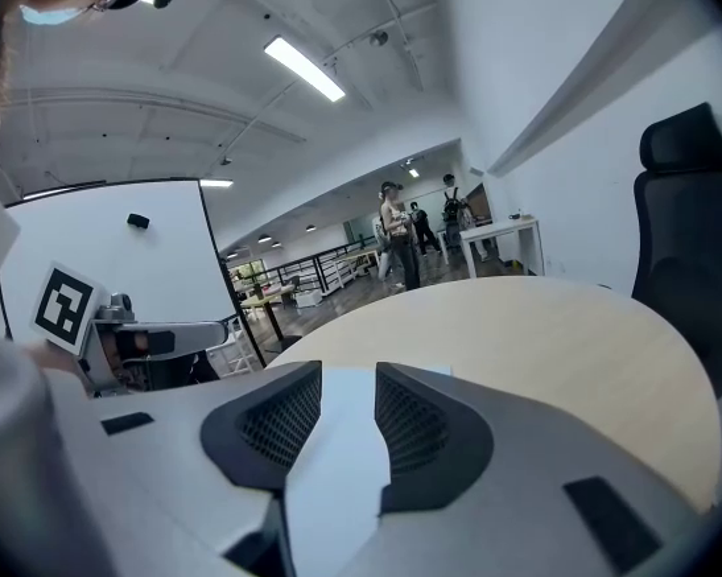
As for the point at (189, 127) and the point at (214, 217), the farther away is the point at (214, 217).
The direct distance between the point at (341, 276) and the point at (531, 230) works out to 13 ft.
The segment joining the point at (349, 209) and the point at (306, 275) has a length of 7 ft.
